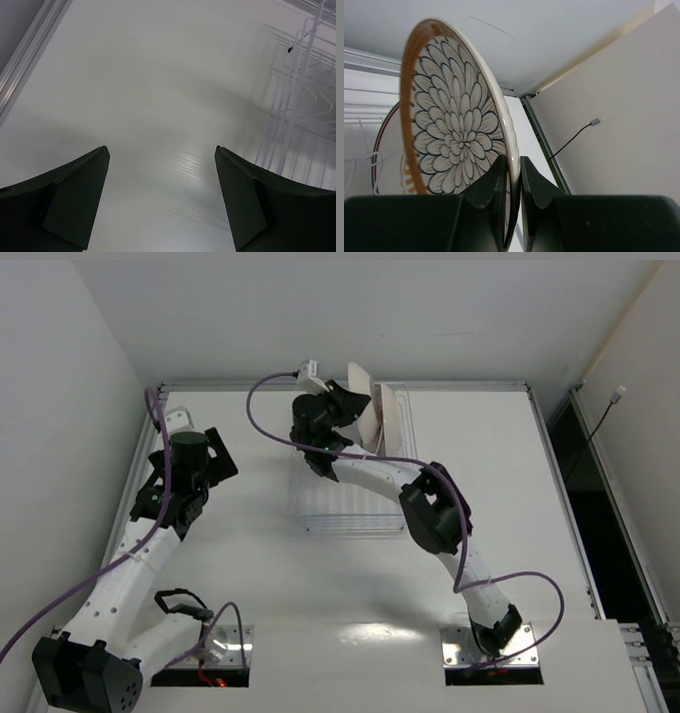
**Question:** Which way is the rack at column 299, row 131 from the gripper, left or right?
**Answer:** right

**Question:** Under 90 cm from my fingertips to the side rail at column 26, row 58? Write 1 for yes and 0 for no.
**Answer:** 1

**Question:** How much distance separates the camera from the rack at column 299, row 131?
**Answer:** 40 cm

